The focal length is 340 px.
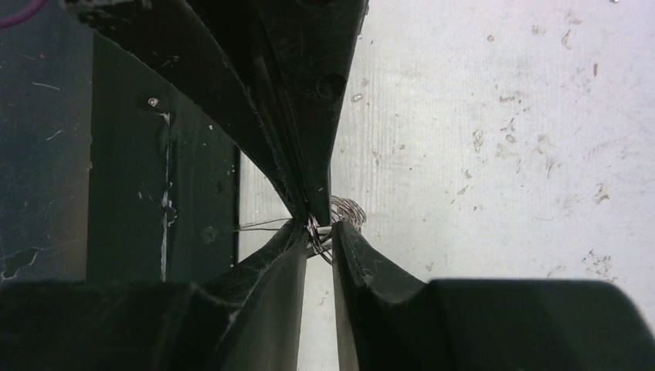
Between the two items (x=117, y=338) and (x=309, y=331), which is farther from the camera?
(x=309, y=331)

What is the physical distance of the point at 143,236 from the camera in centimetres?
30.6

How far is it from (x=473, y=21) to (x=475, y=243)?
0.707 feet

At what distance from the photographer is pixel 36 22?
12.14 inches

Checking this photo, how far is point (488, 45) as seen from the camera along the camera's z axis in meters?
0.33

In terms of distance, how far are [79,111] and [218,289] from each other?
32.4cm

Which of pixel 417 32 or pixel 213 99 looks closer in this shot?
pixel 213 99

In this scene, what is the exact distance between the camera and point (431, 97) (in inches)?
12.64

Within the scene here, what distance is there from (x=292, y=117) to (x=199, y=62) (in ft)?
0.10

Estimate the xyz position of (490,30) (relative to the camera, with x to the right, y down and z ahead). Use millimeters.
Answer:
(162, -151, 325)

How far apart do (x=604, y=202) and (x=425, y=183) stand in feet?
0.59

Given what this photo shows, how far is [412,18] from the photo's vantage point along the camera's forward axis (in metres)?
0.32

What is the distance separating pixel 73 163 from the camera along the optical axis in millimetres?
306

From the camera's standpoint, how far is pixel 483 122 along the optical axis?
32.2 centimetres

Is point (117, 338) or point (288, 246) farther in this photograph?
point (288, 246)

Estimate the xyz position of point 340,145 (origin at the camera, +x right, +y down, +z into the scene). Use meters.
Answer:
(0.014, -0.037, 0.316)

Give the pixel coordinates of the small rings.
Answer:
[346,209]

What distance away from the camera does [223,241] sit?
31.0 cm
